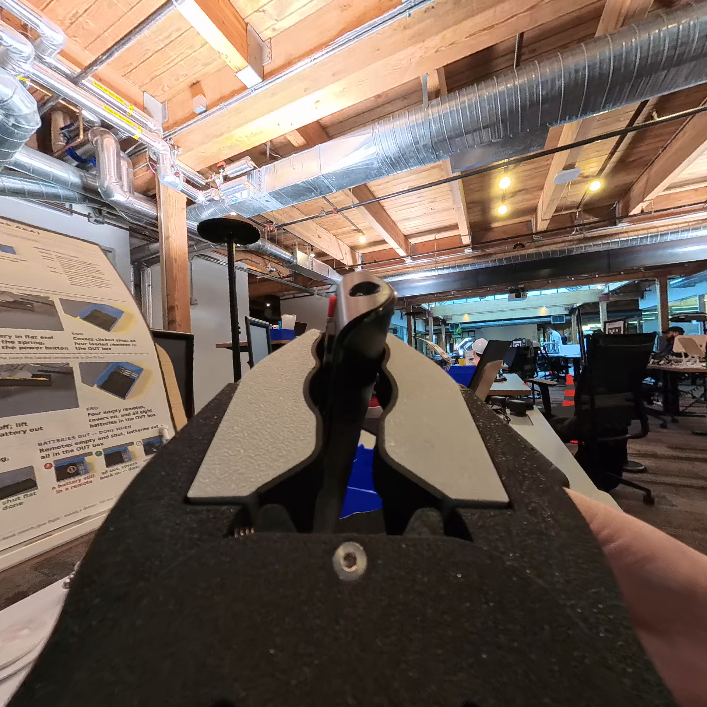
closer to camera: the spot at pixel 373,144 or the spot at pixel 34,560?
the spot at pixel 34,560

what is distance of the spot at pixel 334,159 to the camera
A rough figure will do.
roughly 2.5 meters

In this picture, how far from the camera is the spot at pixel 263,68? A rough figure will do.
roughly 2.3 meters

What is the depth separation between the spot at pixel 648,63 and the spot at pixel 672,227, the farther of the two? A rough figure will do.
roughly 2.8 meters

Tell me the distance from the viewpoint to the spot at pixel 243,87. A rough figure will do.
roughly 2.4 meters

